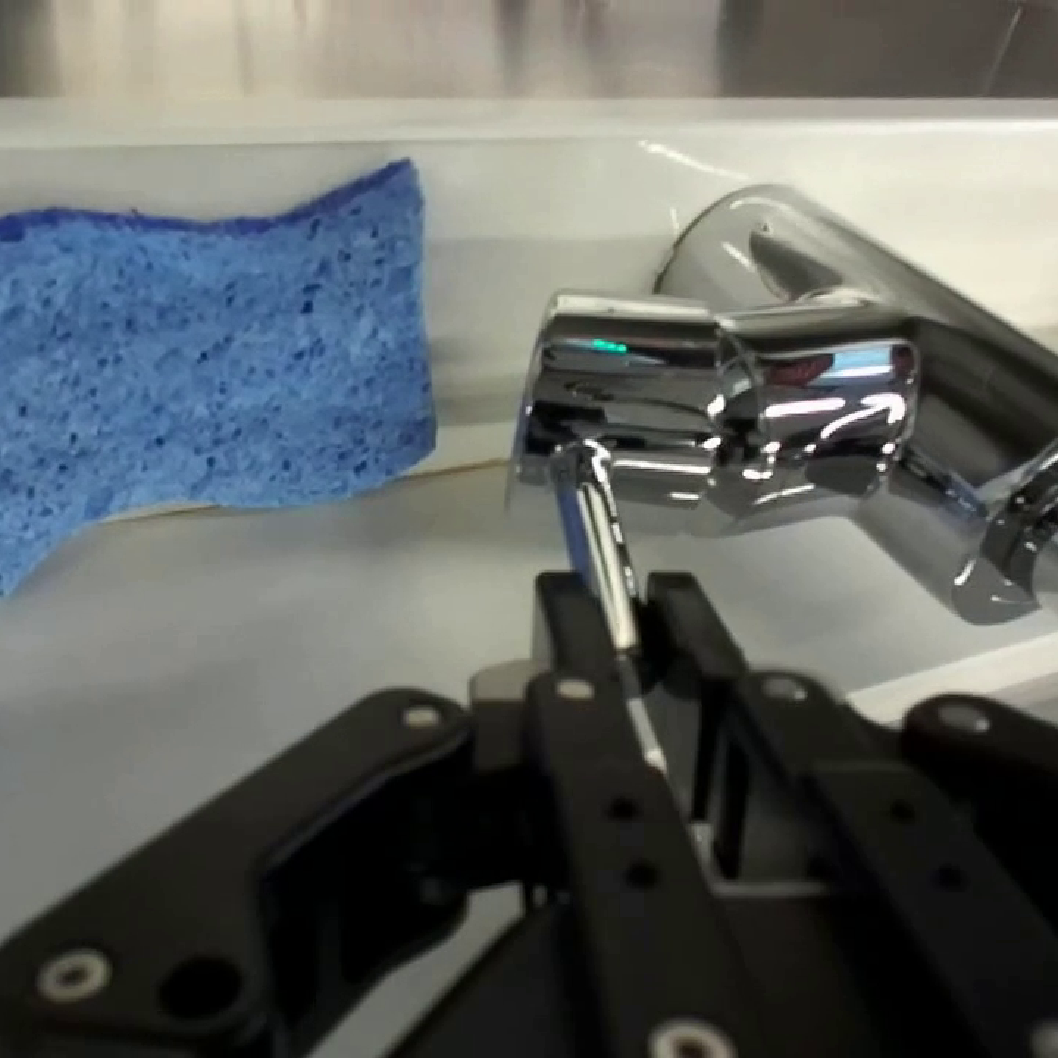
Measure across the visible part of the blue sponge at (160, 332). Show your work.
Physical size: about 6.2 cm
Endpoints: (126, 215), (209, 501)
Size in pixels = sqrt((209 - 126)^2 + (501 - 215)^2) = 298 px
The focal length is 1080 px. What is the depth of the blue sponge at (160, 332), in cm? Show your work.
Distance = focal length * physical size / size in pixels = 1080 * 6.2 / 298 = 22.5 cm
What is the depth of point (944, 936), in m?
0.08
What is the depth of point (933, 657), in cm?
25.4
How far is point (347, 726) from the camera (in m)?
0.12
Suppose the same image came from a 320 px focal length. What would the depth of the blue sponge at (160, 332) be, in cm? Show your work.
Distance = focal length * physical size / size in pixels = 320 * 6.2 / 298 = 6.7 cm
